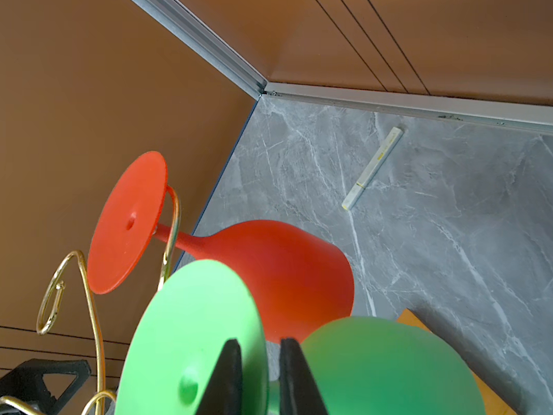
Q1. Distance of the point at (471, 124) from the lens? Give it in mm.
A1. 435 mm

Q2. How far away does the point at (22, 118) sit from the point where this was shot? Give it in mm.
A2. 551 mm

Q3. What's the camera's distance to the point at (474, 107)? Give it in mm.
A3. 450 mm

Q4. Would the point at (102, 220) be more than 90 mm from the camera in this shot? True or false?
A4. true

